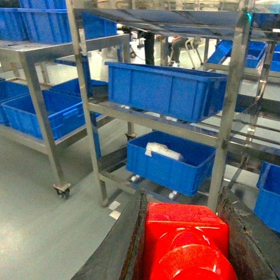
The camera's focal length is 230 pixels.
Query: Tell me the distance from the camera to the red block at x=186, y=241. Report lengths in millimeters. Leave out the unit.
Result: 73
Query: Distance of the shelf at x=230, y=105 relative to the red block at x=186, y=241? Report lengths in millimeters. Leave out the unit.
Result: 718
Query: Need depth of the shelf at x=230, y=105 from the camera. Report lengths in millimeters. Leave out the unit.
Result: 722
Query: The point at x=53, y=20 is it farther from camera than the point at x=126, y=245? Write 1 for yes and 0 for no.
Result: 1
